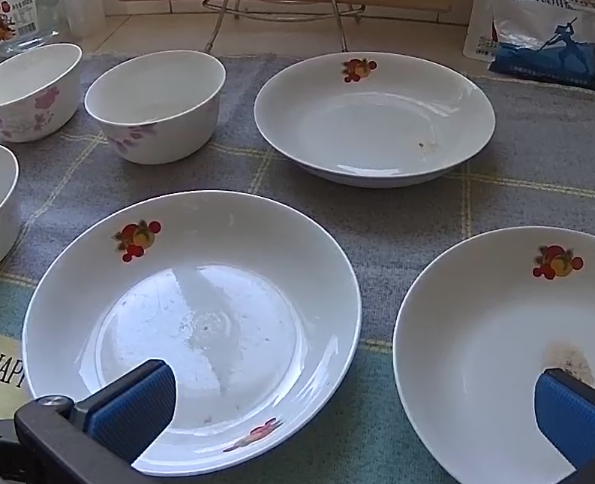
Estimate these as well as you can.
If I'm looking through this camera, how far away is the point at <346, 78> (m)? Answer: I'd say 0.477 m.
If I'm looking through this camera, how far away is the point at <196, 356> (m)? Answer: I'd say 0.294 m.
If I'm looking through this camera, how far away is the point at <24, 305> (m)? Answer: I'd say 0.330 m.
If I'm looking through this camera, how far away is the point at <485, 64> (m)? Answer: I'd say 0.531 m.
